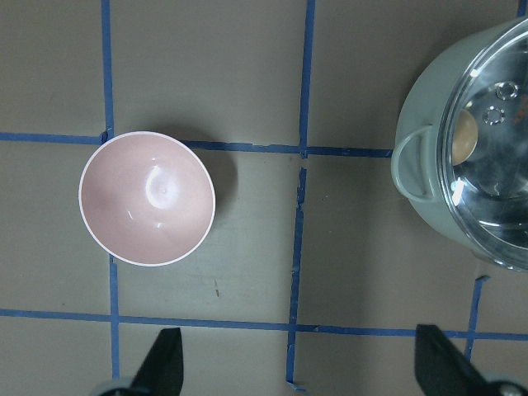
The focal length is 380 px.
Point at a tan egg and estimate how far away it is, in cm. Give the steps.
Pixel: (466, 131)
Edges: (461, 163), (469, 112)
Size in the image = sqrt((469 - 461)^2 + (163 - 112)^2) = 52 px
Actual size: about 5.2 cm
Depth = focal length * actual size / size in the image = 380 * 5.2 / 52 = 38.0 cm
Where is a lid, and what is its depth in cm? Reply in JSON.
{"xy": [483, 144], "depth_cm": 42.8}
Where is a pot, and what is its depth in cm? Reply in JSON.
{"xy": [475, 189], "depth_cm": 43.4}
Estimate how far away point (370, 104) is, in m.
0.458
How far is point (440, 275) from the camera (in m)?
0.497
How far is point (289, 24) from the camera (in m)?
0.443
